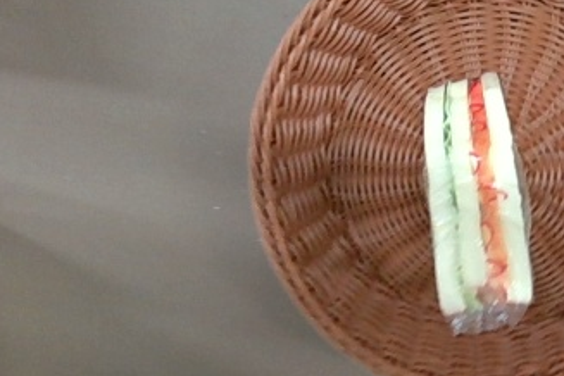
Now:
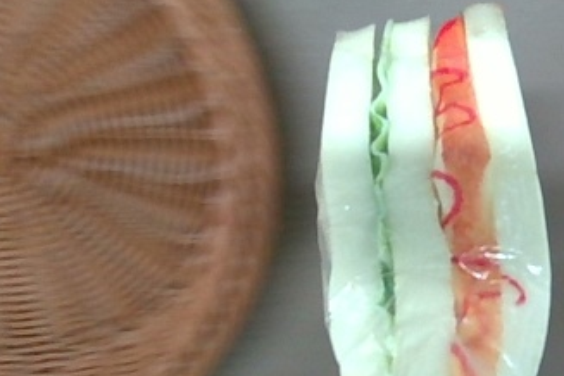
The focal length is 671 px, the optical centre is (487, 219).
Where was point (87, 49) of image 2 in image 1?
out of view
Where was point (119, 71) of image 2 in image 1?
out of view
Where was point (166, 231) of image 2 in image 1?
out of view
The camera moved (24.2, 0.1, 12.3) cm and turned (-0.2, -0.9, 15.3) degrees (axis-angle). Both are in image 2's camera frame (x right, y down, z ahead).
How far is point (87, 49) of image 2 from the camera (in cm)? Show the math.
In image 1: out of view, so can't triangulate
Estimated depth: about 30.9 cm
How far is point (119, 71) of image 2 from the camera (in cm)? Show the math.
In image 1: out of view, so can't triangulate
Estimated depth: about 31.1 cm
